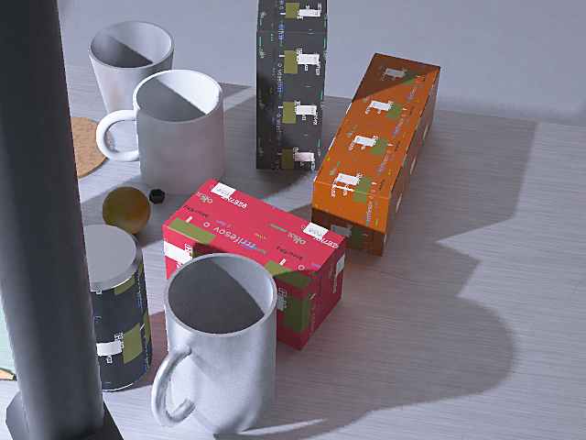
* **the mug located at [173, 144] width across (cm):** 11.4
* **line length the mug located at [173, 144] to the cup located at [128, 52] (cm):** 16.0
